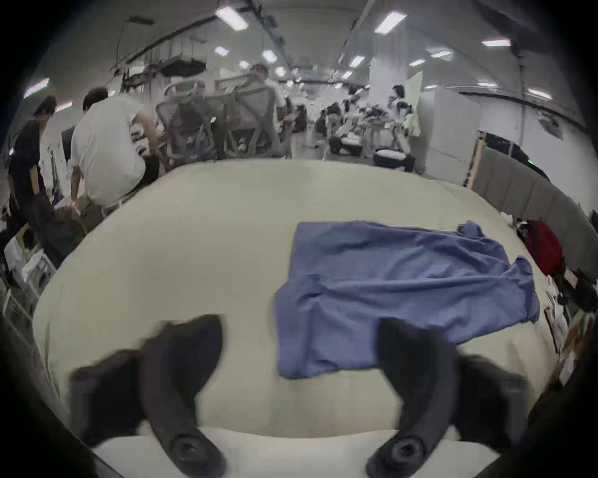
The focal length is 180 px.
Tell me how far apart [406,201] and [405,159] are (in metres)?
2.57

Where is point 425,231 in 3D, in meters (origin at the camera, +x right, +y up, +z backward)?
(0.292, 0.019, -0.343)

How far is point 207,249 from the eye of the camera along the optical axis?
12.75 inches

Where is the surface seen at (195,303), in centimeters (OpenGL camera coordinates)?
(-15.7, -9.8, -22.8)

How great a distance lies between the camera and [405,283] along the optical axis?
0.774 ft

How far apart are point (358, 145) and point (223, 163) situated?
3.19 meters

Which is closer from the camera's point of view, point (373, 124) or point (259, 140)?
point (259, 140)

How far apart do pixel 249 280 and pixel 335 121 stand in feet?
13.65

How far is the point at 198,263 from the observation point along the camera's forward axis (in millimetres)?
294

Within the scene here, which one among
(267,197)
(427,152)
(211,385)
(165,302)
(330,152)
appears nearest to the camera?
(211,385)

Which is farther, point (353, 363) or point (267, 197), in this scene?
point (267, 197)

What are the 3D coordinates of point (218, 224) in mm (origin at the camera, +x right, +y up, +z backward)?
(-191, 36, -393)

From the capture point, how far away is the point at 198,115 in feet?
3.49

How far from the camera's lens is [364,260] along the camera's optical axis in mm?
292

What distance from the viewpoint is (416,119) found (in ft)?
8.01

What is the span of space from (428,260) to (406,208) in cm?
24.5

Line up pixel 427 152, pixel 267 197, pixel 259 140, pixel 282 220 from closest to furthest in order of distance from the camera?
1. pixel 282 220
2. pixel 267 197
3. pixel 259 140
4. pixel 427 152

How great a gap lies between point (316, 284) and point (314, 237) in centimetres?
10.0

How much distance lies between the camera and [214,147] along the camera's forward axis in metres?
1.40

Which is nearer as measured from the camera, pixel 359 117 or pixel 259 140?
pixel 259 140

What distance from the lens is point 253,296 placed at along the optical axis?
9.64 inches

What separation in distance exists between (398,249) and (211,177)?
741mm

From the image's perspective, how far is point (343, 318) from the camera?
0.703 feet
